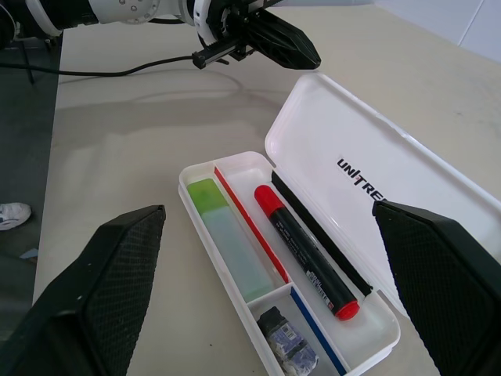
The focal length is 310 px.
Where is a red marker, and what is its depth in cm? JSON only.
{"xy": [331, 287], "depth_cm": 20.2}
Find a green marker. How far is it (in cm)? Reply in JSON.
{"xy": [251, 277], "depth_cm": 22.0}
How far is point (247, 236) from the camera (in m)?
0.239
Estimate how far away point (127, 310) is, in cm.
7.1
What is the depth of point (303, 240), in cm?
22.6
